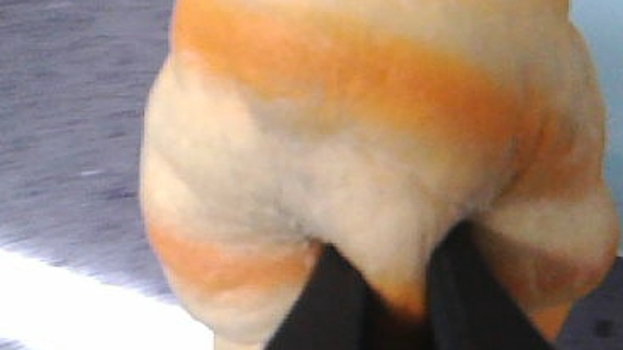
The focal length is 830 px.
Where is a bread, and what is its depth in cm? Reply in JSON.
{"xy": [377, 80], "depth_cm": 11.5}
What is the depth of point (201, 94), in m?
0.122
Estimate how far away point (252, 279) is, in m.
0.133
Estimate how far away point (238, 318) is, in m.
0.137
